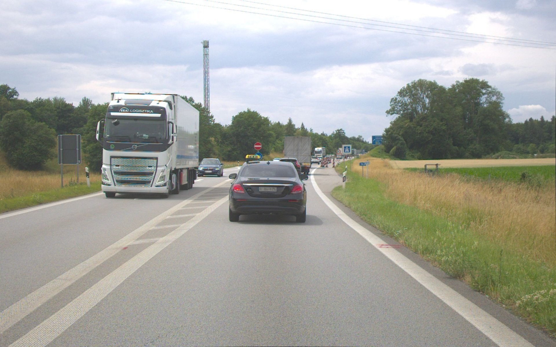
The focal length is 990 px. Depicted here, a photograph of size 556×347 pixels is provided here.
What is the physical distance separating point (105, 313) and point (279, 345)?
2.29 meters

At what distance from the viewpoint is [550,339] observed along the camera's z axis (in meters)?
8.39

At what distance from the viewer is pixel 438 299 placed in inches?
422

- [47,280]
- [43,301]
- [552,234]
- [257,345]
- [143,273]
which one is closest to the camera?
[257,345]

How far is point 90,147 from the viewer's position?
54074 millimetres

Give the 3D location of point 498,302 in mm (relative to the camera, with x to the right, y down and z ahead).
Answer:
(2336, 1388, 10415)

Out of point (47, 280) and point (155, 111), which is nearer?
point (47, 280)

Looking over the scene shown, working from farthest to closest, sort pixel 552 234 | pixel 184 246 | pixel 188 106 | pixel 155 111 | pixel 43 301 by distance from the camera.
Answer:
pixel 188 106
pixel 155 111
pixel 552 234
pixel 184 246
pixel 43 301

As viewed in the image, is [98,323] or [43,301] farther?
[43,301]

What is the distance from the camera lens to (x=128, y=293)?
1078 centimetres

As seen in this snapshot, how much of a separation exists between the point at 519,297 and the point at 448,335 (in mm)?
2199

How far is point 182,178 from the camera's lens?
1511 inches

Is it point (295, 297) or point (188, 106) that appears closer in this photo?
point (295, 297)

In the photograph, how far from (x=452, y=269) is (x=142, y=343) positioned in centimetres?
583

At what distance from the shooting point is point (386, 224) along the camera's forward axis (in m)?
21.7

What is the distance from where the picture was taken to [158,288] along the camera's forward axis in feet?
37.2

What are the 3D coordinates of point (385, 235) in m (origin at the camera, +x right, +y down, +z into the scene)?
(2.14, 1.26, 19.34)

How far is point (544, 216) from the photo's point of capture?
72.6 feet

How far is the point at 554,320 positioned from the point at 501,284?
2.46 metres

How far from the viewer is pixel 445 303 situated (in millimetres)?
10423

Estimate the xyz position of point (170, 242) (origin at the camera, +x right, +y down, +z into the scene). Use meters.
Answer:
(-1.83, 1.25, 17.16)

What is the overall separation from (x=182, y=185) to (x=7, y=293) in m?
27.8

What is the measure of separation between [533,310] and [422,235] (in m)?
7.60
